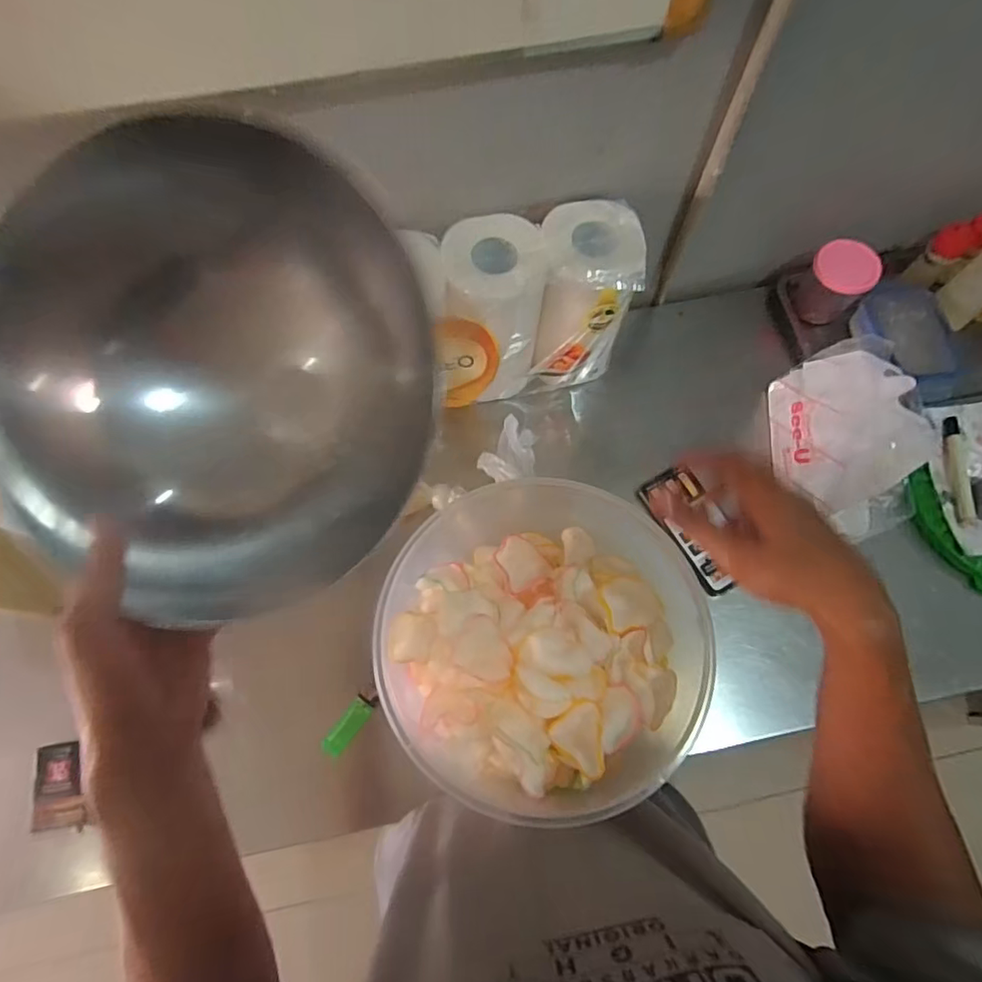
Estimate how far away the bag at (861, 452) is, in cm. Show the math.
Opposite edges: (765, 394), (898, 522)
Actual size ~ 21.4 cm
Apparent size = sqrt((898 - 765)**2 + (522 - 394)**2) = 185 px
Focal length ~ 540 px
Distance = focal length * actual size / apparent size = 540 * 21.4 / 185 = 62.5 cm
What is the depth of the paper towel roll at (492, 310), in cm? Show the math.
Opposite edges: (495, 213), (492, 401)
Actual size ~ 22.5 cm
Apparent size = sqrt((495 - 492)**2 + (401 - 213)**2) = 188 px
Distance = focal length * actual size / apparent size = 540 * 22.5 / 188 = 64.6 cm
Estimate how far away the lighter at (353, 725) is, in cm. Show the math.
Opposite edges: (374, 694), (326, 755)
Actual size ~ 8.8 cm
Apparent size = sqrt((374 - 326)**2 + (755 - 694)**2) = 78 px
Distance = focal length * actual size / apparent size = 540 * 8.8 / 78 = 60.9 cm
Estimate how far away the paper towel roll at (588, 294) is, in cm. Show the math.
Opposite edges: (595, 199), (582, 383)
Actual size ~ 22.4 cm
Apparent size = sqrt((595 - 582)**2 + (383 - 199)**2) = 184 px
Distance = focal length * actual size / apparent size = 540 * 22.4 / 184 = 65.7 cm
